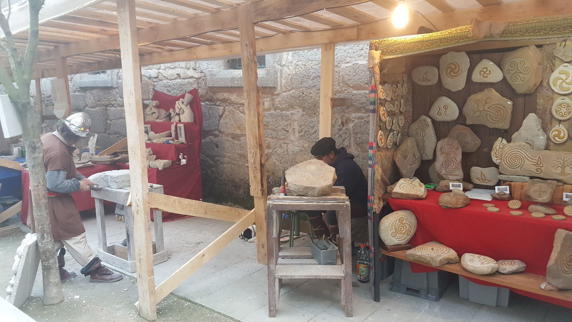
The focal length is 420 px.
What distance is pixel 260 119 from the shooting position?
13.2 ft

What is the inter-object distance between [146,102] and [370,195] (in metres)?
5.15

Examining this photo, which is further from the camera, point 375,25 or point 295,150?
point 295,150

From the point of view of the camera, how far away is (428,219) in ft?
11.6

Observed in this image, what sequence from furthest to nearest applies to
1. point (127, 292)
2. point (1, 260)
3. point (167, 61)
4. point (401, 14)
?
point (167, 61) → point (1, 260) → point (127, 292) → point (401, 14)

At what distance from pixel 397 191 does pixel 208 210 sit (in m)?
1.70

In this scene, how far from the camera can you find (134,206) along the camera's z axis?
331cm

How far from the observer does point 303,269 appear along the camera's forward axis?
341 centimetres

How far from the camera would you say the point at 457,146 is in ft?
12.9

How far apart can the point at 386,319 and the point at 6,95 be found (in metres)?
3.48

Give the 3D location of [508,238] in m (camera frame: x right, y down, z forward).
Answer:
(1.69, 0.59, 3.19)

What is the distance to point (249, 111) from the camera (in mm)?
3996

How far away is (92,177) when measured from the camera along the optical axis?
4.59 meters

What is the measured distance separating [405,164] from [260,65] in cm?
311

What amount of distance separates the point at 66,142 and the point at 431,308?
3639mm

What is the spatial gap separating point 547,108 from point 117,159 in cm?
561

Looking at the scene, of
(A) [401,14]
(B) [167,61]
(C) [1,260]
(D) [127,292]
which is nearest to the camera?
(A) [401,14]

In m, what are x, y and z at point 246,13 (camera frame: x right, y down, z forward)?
(-0.35, -1.33, 3.79)

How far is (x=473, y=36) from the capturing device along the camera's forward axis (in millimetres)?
3100

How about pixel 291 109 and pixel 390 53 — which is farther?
pixel 291 109

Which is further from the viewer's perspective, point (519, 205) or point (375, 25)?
point (375, 25)

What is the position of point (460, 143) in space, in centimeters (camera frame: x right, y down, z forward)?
(164, -16, 396)

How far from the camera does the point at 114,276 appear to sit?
4.17 m
